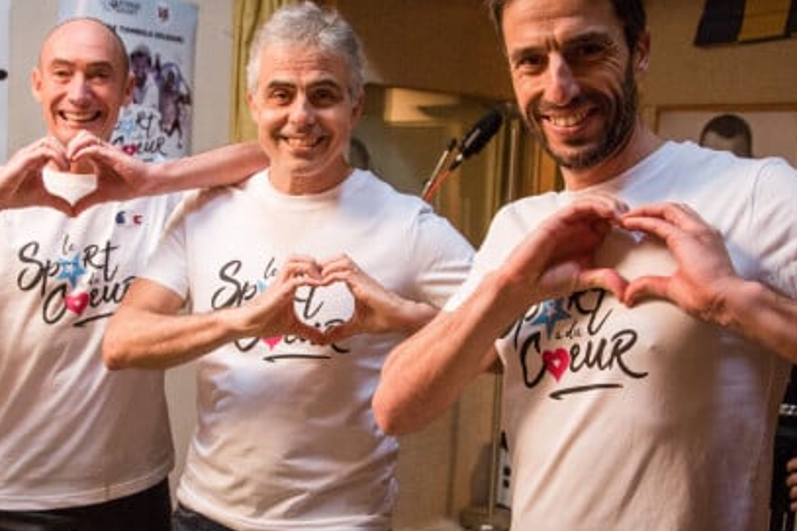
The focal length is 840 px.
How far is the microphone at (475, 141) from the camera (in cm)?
248.8
